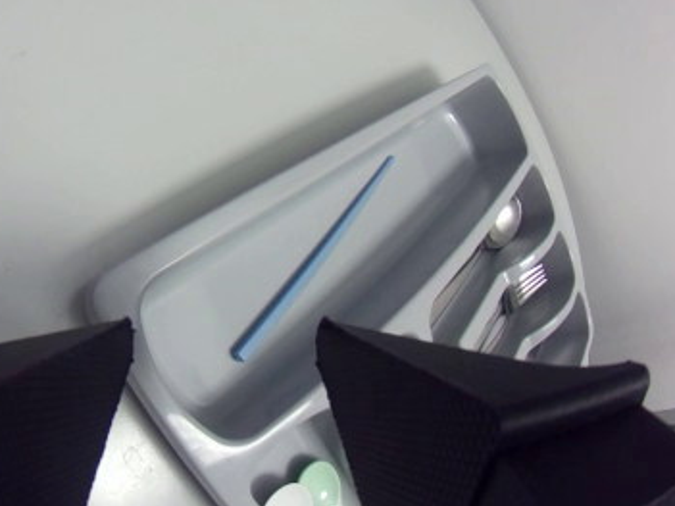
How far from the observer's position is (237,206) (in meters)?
0.165

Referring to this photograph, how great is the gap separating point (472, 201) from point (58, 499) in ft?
0.999

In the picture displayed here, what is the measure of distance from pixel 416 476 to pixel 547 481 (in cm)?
3.1

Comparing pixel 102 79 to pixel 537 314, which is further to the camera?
pixel 537 314

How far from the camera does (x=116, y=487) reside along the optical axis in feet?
0.477

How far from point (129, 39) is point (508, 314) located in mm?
358

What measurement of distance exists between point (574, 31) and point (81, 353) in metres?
0.673

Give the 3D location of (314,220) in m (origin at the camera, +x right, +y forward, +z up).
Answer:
(-0.013, 0.241, 0.018)

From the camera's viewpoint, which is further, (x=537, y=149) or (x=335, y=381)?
(x=537, y=149)

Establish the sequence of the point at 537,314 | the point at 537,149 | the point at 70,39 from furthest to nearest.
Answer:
the point at 537,149
the point at 537,314
the point at 70,39

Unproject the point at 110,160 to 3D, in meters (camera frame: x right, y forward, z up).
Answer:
(-0.099, 0.171, 0.040)

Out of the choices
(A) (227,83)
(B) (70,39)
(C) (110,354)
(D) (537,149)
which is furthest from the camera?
(D) (537,149)

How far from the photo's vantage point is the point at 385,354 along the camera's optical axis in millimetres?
83

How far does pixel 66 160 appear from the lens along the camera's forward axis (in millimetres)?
157

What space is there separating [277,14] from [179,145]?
135 millimetres

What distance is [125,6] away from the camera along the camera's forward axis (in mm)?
188

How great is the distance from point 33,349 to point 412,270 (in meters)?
0.210

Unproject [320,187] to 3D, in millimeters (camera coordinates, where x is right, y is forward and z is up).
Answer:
(-9, 246, 37)

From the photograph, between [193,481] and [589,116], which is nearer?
[193,481]

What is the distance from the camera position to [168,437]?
5.54 inches

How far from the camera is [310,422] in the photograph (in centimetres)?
20.4

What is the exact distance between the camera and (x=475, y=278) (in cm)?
33.6

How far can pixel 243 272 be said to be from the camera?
0.204m
